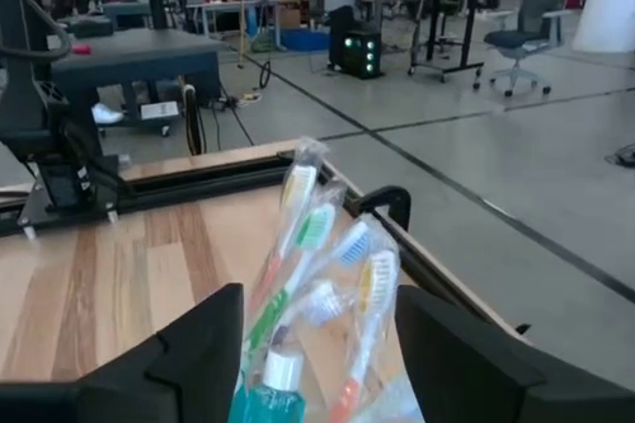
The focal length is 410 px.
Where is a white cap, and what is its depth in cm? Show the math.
Position in the image: (285, 361)
Opposite edges: (279, 389), (286, 351)
Span in pixels = sqrt((286 - 279)^2 + (389 - 351)^2) = 39 px
True span: about 2.2 cm
Depth = focal length * true span / span in pixels = 410 * 2.2 / 39 = 23.1 cm
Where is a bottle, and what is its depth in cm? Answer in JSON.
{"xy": [276, 404], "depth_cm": 24.3}
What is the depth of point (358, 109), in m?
3.818
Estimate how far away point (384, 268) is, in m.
0.184
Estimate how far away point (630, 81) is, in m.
4.121
